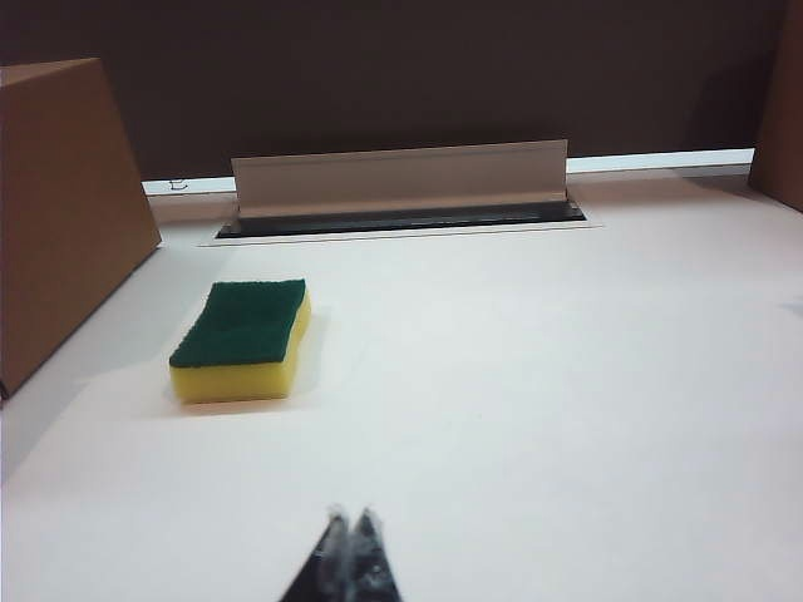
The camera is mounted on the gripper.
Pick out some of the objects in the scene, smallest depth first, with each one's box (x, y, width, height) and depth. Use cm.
- green and yellow sponge: [169, 280, 142, 123], 36.1 cm
- brown cardboard box: [0, 59, 159, 337], 43.9 cm

